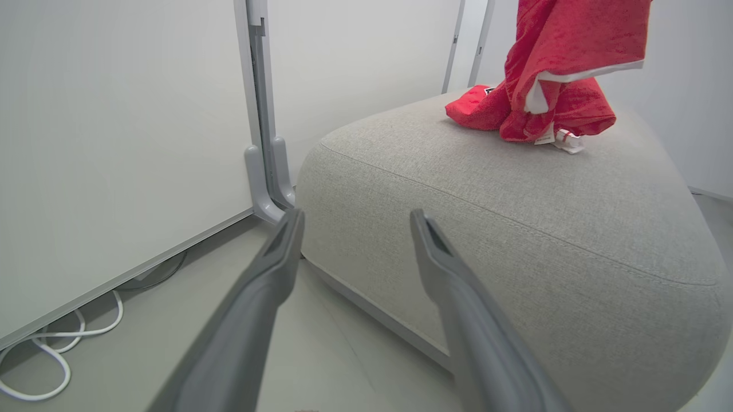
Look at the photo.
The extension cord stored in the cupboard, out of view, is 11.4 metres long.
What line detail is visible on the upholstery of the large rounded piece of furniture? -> A stitched seam
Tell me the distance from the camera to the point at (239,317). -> 0.065 metres
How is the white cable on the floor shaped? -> The white cable lies in loose, curving loops.
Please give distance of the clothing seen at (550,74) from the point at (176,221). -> 0.668 metres
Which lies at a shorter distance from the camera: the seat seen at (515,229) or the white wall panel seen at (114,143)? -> the seat
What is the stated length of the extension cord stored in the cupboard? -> The extension cord is 11.4 metres long.
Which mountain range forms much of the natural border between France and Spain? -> The Pyrenees
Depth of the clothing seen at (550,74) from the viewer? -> 0.302 metres
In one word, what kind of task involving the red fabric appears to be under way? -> Tidying
